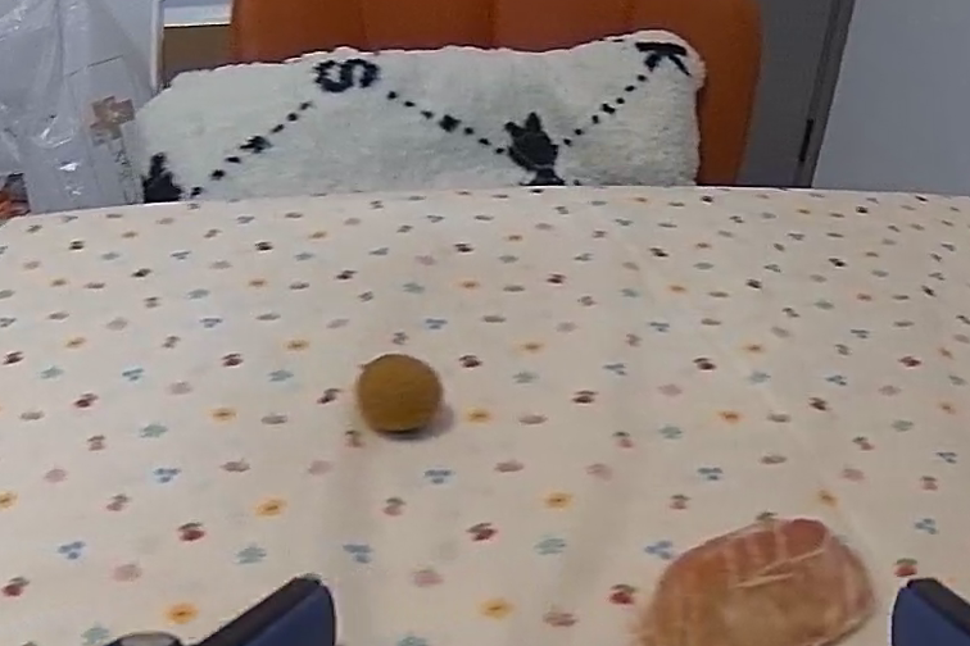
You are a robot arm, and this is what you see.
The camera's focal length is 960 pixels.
Give me the width of the small round brown fruit located at (398, 391), please. No need to be exact. Answer in a sentence.
I'd say 1 inch.
the depth at the small round brown fruit located at (398, 391)? No need to be exact. Answer in a sentence.
The camera is 12 inches from the small round brown fruit located at (398, 391).
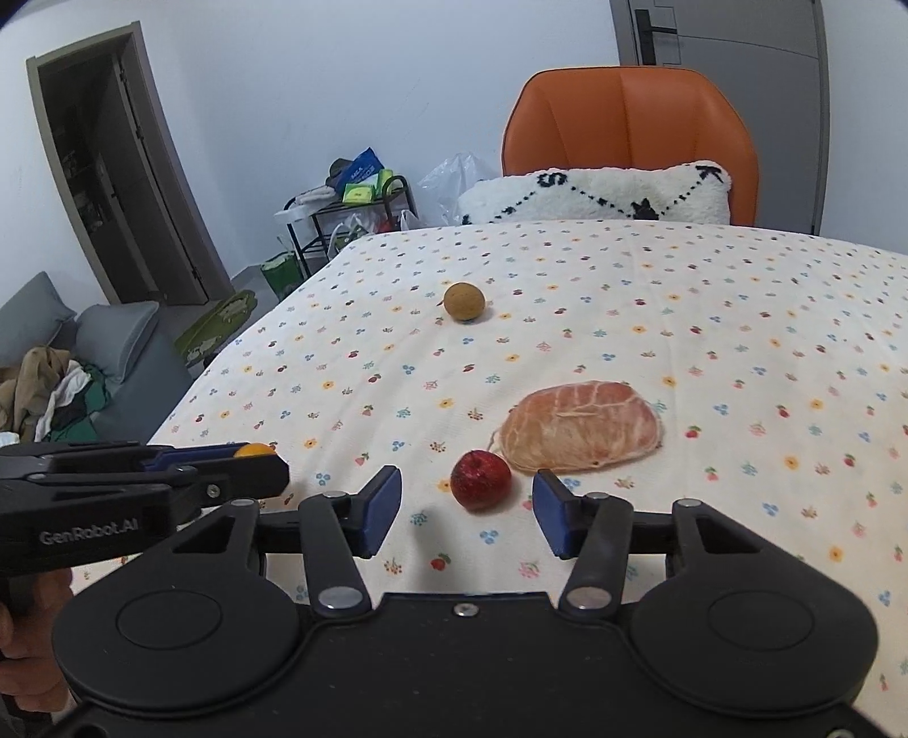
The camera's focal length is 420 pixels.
Give me the width of the green-brown round fruit located at (465, 301), please. No need to be exact. Answer in a sentence.
I'd say 1 inch.
the depth at the red fruit located at (480, 477)? No need to be exact. Answer in a sentence.
The camera is 6 inches from the red fruit located at (480, 477).
